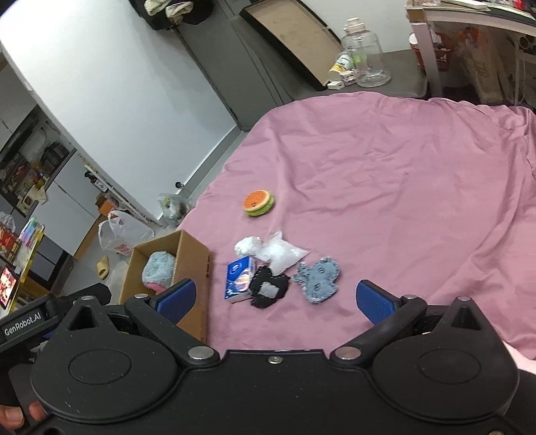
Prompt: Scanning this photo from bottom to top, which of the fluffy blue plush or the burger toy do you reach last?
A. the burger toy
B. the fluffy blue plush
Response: A. the burger toy

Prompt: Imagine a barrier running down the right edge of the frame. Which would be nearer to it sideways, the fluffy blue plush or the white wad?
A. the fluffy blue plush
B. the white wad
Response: B. the white wad

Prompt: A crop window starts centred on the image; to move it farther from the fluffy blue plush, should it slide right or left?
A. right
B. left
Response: A. right

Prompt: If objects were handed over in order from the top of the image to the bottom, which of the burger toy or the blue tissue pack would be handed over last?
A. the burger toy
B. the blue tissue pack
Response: B. the blue tissue pack

